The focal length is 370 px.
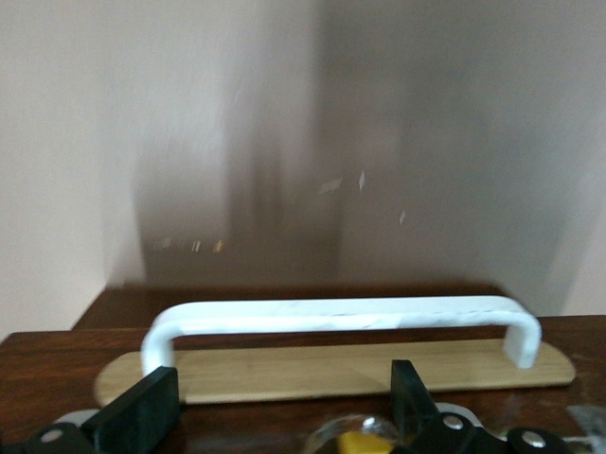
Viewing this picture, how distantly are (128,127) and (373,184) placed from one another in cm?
18.6

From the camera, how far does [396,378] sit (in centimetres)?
13.7

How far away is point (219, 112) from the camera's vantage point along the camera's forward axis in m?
0.261

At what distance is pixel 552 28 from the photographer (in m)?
0.256

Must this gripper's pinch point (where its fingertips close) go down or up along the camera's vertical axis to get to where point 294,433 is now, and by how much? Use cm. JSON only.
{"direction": "down", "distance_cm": 1.9}

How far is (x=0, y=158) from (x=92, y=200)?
0.065 metres

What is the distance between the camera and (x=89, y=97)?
0.250 meters

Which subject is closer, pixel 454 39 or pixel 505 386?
pixel 505 386

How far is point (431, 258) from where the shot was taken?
0.319 meters

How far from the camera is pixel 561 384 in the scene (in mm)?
166

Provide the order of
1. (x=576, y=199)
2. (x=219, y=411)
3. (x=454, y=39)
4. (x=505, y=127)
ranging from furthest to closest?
(x=576, y=199) > (x=505, y=127) > (x=454, y=39) > (x=219, y=411)

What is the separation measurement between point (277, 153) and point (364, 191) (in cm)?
7.4

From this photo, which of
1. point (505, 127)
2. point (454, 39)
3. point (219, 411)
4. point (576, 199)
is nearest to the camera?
point (219, 411)

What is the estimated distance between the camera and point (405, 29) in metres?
0.250

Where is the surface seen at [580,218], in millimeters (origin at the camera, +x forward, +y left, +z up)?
(315, -238, 11)

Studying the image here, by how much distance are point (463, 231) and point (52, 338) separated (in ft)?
0.971

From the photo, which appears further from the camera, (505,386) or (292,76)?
(292,76)

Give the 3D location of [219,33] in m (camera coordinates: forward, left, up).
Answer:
(0.242, 0.058, 0.131)

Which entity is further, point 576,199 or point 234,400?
point 576,199

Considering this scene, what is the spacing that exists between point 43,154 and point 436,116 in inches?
11.38

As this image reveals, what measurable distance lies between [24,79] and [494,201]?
35.8cm

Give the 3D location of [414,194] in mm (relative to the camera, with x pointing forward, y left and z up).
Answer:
(296, -87, 30)

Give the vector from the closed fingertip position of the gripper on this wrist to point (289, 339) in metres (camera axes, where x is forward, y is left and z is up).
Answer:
(0.023, -0.002, 0.007)

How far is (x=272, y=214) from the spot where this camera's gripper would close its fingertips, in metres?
0.150

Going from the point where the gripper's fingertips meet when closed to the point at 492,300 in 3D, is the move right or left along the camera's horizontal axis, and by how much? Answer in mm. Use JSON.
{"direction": "right", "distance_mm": 93}

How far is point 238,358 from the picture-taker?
170 millimetres

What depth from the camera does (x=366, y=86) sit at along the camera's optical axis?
262 mm
